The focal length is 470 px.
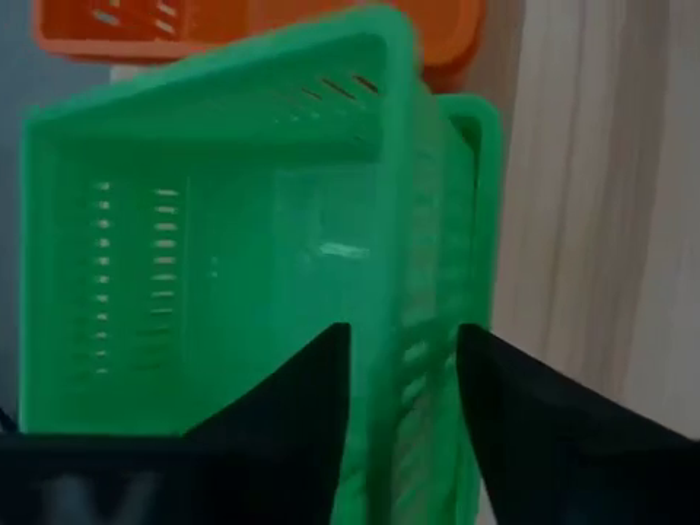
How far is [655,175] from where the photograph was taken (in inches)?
10.52

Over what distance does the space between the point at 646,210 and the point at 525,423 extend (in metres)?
0.253

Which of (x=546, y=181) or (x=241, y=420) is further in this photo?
(x=546, y=181)

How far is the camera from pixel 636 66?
269 mm

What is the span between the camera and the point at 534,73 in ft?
0.953

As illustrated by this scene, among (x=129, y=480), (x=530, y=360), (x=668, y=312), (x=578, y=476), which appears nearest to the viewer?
(x=129, y=480)

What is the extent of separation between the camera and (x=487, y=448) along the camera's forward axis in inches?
3.42

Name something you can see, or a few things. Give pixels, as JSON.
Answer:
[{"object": "green basket", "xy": [222, 250]}]

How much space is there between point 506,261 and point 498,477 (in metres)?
0.234

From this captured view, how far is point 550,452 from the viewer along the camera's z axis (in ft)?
0.212

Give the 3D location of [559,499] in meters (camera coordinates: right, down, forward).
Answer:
(0.029, 0.032, 0.062)

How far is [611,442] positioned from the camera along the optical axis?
2.21 inches

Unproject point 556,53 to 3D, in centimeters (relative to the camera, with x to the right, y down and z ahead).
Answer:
(12.7, -12.9, 28.5)

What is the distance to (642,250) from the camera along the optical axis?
0.271m

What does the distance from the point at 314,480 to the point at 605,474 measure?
0.121 feet

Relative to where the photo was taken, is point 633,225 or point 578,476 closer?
point 578,476

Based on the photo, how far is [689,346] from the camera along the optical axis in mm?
264
